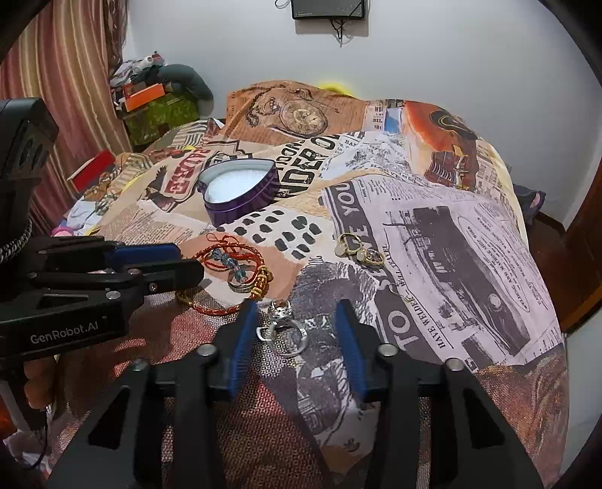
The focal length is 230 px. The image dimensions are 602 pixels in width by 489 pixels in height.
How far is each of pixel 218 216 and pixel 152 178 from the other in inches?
8.18

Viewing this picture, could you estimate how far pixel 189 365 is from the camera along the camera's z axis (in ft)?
0.217

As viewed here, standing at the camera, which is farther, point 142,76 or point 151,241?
point 142,76

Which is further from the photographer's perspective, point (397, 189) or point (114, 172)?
point (114, 172)

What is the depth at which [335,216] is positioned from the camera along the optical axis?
0.194m

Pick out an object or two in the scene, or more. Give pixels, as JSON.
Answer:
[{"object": "silver ring", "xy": [288, 337]}]

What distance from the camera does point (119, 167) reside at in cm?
77.6

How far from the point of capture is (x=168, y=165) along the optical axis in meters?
0.341

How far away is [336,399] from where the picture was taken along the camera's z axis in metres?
0.086

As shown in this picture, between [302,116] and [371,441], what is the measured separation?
2.086 feet

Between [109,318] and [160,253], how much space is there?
0.293 ft

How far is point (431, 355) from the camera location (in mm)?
105

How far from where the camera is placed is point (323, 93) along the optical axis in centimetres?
61.4

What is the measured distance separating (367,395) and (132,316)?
13.7 cm

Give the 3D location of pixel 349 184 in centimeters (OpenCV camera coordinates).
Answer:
(5.5, -6.2, 21.6)

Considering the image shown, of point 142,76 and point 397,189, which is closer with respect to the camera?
point 397,189

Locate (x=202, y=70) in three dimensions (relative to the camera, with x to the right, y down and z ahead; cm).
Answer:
(-66.4, -130.2, 122.8)

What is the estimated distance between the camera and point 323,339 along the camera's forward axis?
0.380 feet
